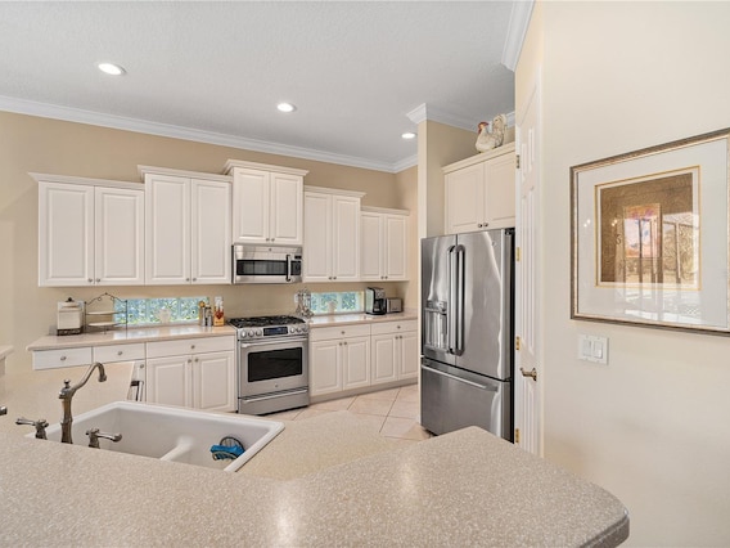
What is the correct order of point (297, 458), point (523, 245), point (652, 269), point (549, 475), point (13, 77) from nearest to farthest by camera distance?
point (549, 475), point (297, 458), point (652, 269), point (523, 245), point (13, 77)

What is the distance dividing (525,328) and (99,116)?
4.00 meters

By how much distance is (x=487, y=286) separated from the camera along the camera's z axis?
262 cm

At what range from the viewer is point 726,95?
1141 mm

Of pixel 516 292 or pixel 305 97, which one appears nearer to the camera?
pixel 516 292

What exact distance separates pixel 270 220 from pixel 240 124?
3.23ft

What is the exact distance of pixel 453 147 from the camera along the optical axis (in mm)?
3537

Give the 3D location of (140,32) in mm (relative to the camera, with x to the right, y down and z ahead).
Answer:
(-1388, -1488, 2253)

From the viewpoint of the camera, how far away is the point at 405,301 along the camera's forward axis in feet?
16.4

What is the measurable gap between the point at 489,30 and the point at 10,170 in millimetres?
3921

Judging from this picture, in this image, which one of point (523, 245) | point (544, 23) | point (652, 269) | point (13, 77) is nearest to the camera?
point (652, 269)

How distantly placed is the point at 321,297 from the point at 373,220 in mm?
1165

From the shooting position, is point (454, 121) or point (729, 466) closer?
point (729, 466)

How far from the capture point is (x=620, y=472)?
1.42 meters

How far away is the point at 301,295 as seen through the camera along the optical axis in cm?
441

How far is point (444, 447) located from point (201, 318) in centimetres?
357

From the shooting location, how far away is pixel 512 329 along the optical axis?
250cm

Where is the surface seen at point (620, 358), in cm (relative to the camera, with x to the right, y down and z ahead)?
(96, 32, 142)

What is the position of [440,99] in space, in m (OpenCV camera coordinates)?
(0.64, -1.49, 3.18)

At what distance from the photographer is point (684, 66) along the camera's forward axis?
1234 millimetres

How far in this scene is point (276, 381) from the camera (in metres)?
3.65

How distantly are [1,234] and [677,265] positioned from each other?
14.7 ft
